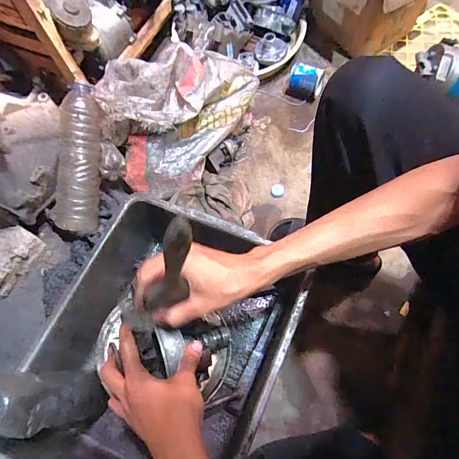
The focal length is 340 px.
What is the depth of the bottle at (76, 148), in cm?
75.4
